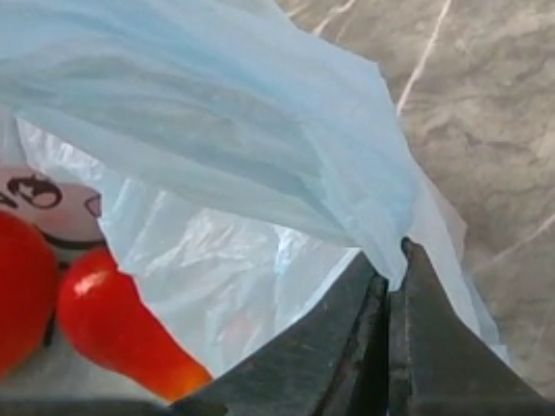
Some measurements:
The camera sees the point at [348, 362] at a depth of 9.3 centimeters.
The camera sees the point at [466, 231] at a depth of 31.1 centimeters.
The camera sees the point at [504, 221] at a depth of 30.4 centimeters.
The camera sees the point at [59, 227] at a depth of 38.7 centimeters.
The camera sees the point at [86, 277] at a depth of 32.6 centimeters.
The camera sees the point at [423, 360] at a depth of 9.0 centimeters.
